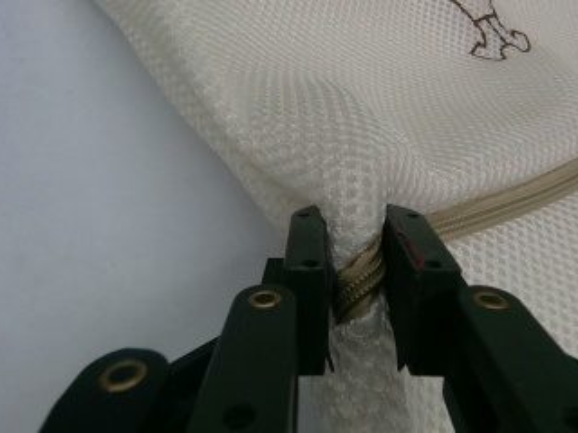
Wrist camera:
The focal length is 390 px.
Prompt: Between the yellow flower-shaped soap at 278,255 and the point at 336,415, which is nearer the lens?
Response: no yellow flower-shaped soap in view

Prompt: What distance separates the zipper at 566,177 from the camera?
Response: 169 mm

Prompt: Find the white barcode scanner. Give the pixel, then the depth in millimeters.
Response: not visible

